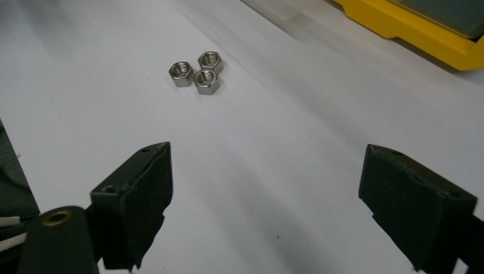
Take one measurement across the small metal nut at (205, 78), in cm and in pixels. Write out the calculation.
True size ≈ 2.5 cm
Endpoints: (203, 68), (210, 94)
Size in the image = sqrt((210 - 203)^2 + (94 - 68)^2) = 27 px
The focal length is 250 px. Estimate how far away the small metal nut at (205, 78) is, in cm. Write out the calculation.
Distance = focal length * true size / size in the image = 250 * 2.5 / 27 = 23.1 cm
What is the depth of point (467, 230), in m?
0.064
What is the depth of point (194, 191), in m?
0.188
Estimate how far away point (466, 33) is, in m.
0.203
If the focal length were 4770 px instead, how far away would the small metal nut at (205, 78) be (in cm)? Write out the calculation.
Distance = focal length * true size / size in the image = 4770 * 2.5 / 27 = 441.7 cm
